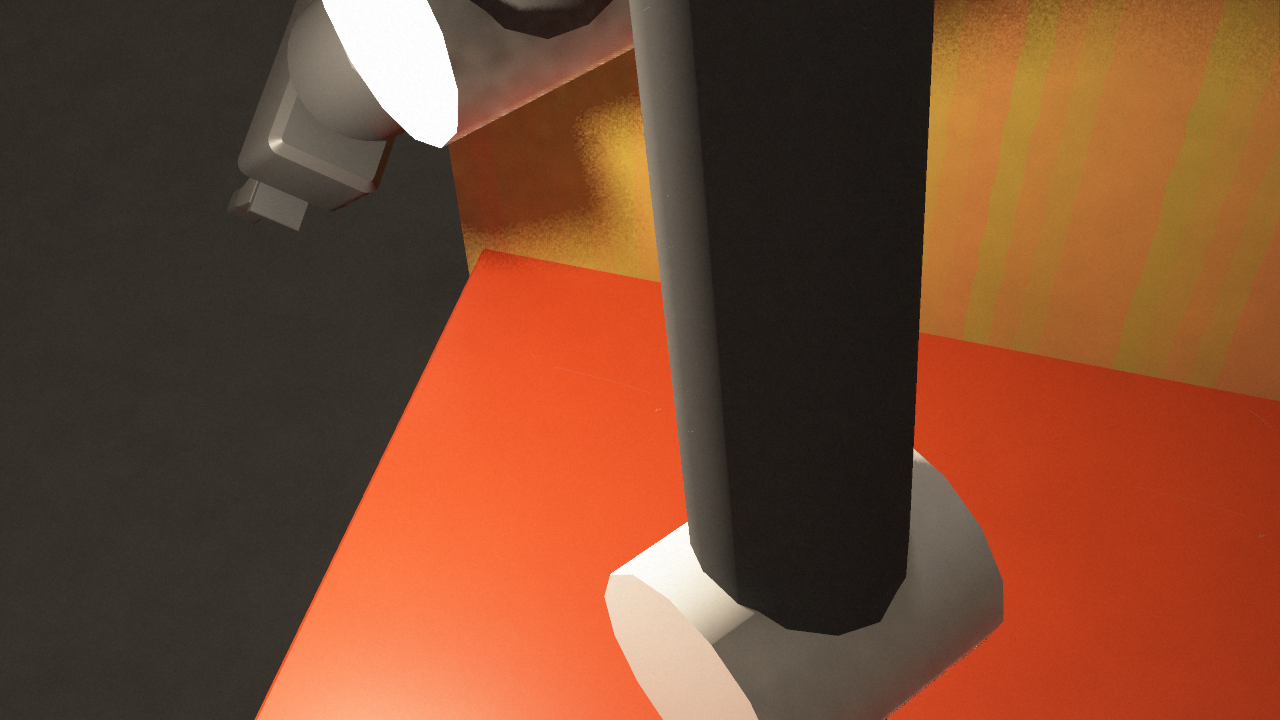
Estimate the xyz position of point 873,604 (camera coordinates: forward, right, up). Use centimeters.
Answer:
(45.3, 6.8, -7.1)

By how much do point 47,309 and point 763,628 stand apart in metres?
1.498

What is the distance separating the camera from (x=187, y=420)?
1656mm

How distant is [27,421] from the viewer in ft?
5.450

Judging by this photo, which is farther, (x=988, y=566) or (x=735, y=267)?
(x=988, y=566)

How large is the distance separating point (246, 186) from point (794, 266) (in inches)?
15.23

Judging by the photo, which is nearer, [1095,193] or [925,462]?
[925,462]

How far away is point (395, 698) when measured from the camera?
68.0 cm

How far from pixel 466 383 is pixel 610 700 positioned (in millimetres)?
194

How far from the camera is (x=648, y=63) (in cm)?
33.5

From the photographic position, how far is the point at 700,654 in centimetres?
45.5

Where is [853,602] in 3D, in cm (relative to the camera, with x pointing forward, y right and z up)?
(44.6, 6.1, -6.9)

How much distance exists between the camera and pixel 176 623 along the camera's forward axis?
4.910 ft

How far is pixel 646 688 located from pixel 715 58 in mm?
262

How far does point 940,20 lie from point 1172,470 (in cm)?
24.9

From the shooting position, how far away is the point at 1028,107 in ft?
2.231

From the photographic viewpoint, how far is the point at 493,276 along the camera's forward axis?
0.840 meters

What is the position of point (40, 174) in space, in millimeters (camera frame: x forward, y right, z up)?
(1909, -732, 226)

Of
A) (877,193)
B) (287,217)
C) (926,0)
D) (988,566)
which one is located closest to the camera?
(926,0)

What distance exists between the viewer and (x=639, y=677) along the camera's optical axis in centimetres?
51.6

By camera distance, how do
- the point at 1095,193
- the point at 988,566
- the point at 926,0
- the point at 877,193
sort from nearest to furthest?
the point at 926,0
the point at 877,193
the point at 988,566
the point at 1095,193

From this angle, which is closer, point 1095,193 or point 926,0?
point 926,0

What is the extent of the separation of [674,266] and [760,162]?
0.049m
